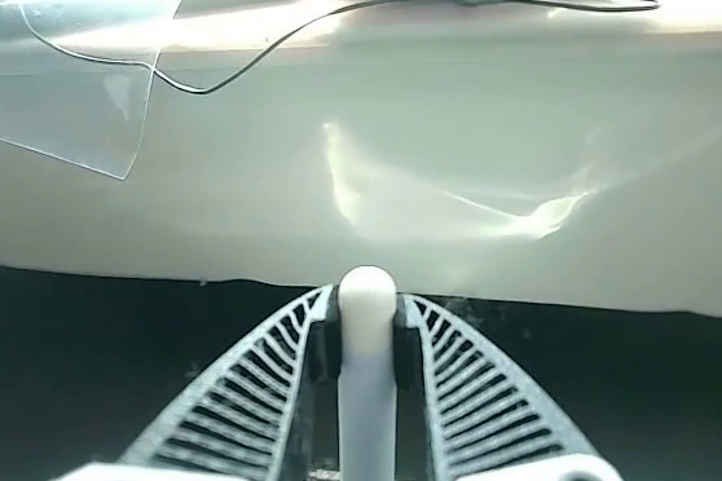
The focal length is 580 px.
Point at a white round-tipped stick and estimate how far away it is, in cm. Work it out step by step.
Pixel: (366, 294)
Edge pixels: (338, 395), (395, 395)
Size in the image = 395 - 338 = 57 px
Real size ≈ 1.4 cm
Distance from the camera = focal length · real size / size in the image = 580 · 1.4 / 57 = 14.2 cm
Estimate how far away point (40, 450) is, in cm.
48.4
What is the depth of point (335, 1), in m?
0.387
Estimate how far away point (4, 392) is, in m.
0.546
